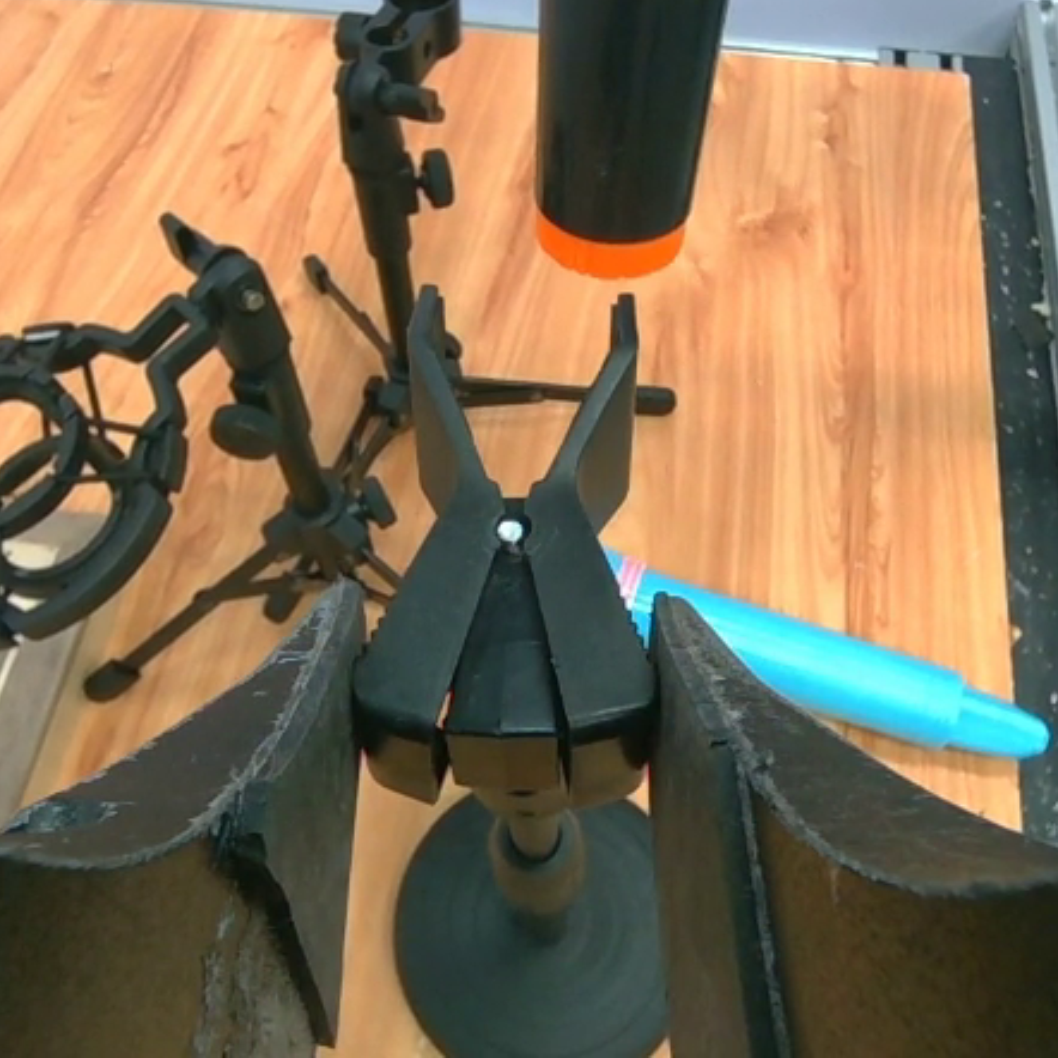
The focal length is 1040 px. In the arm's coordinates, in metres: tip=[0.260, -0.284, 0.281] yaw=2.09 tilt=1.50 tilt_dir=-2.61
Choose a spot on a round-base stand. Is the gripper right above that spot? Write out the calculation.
Round-base stand: at (513, 996)
Spot straight below the gripper: (511, 614)
Gap right in the image ≈ -0.021 m
Gap up in the image ≈ -0.012 m
Image right, in the arm's axes = (cos(yaw), sin(yaw)) = (cos(2.09), sin(2.09)) = (-0.496, 0.868)
Image up, in the arm's axes = (-sin(yaw), cos(yaw)) = (-0.868, -0.496)
Move = gap right × image right + gap up × image up = -0.021 × (-0.496, 0.868) + (-0.012) × (-0.868, -0.496) = (0.021, -0.012) m
Target = tip + move = (0.260, -0.284) + (0.021, -0.012) = (0.281, -0.296) m
Length of the move = √(0.021² + (-0.012)²) = 0.024 m
Lined up (within 0.02 m)? 0.024 ≥ 0.02, so no
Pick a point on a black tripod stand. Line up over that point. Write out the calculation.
Black tripod stand: at (393, 41)
Spot straight below the gripper: (511, 614)
Gap right in the image ≈ -0.052 m
Gap up in the image ≈ 0.273 m
Image right, in the arm's axes = (cos(yaw), sin(yaw)) = (cos(2.09), sin(2.09)) = (-0.496, 0.868)
Image up, in the arm's axes = (-sin(yaw), cos(yaw)) = (-0.868, -0.496)
Move = gap right × image right + gap up × image up = -0.052 × (-0.496, 0.868) + 0.273 × (-0.868, -0.496) = (-0.211, -0.181) m
Target = tip + move = (0.260, -0.284) + (-0.211, -0.181) = (0.049, -0.465) m
Length of the move = √((-0.211)² + (-0.181)²) = 0.278 m
Lined up already (within 0.02 m)? 0.278 ≥ 0.02, so no
